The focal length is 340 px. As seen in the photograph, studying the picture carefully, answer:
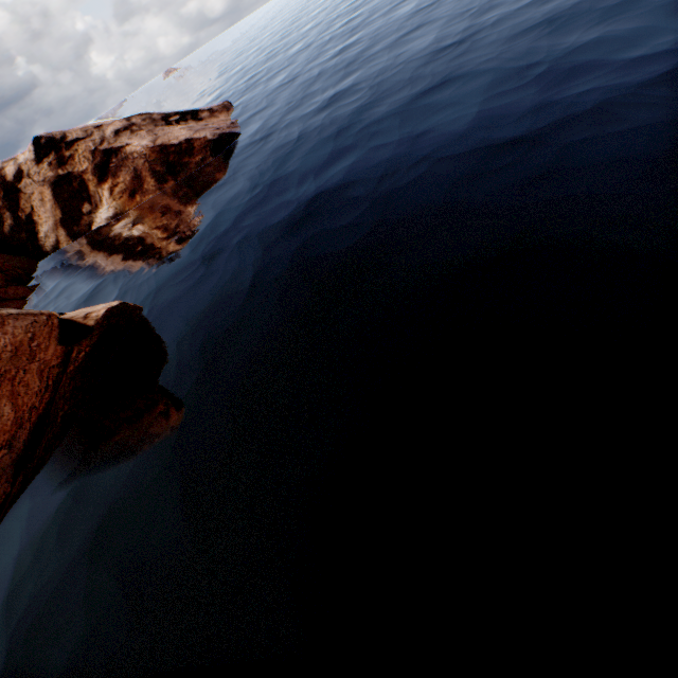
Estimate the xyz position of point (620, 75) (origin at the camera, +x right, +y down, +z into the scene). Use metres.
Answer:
(13.43, -12.57, 16.19)

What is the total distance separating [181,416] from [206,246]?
14273 millimetres

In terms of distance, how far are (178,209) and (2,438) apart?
2467 centimetres

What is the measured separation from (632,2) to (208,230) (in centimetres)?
3043

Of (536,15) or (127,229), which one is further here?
(127,229)

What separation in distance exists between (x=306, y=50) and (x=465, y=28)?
1569 inches

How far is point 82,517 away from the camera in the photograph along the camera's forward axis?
1297 centimetres

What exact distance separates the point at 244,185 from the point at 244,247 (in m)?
10.3

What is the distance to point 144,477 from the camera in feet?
42.4

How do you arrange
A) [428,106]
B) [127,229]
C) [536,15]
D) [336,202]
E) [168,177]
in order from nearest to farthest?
[336,202] → [428,106] → [536,15] → [127,229] → [168,177]

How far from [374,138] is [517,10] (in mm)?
17923

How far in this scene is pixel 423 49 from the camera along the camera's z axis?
31.5m

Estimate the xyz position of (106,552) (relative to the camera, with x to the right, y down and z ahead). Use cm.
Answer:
(-791, 726, 1153)

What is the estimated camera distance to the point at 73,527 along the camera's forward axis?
1284 centimetres

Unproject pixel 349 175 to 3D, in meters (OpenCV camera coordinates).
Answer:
(0.64, -10.46, 21.67)

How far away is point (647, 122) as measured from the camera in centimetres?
1349

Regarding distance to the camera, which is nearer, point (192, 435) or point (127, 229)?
point (192, 435)

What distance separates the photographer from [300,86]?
4331 centimetres

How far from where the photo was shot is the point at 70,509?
13.5m

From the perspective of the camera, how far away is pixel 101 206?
4047 cm

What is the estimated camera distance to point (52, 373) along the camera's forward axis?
1564cm

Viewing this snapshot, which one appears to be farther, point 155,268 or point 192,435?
point 155,268

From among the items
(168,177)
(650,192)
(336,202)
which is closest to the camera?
(650,192)
